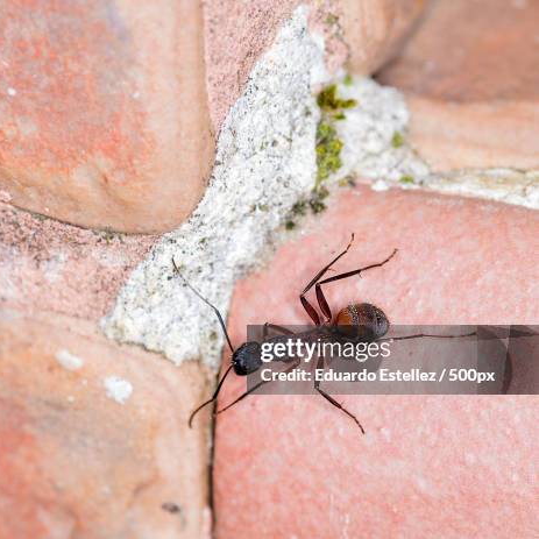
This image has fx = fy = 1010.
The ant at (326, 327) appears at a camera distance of 2.4 in.
